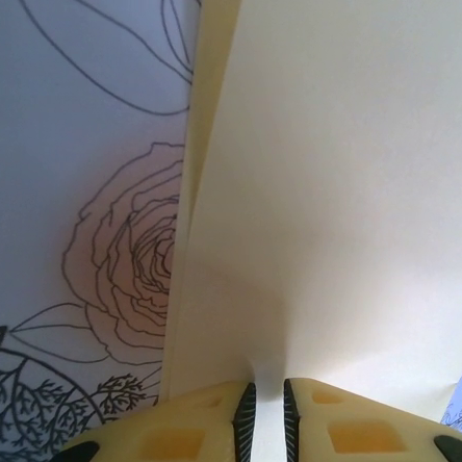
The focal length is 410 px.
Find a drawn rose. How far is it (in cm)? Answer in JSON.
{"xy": [117, 256], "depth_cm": 6.2}
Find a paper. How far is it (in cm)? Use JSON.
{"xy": [394, 135], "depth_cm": 7.8}
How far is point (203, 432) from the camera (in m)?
0.067
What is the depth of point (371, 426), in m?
0.070
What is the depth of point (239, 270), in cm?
7.5
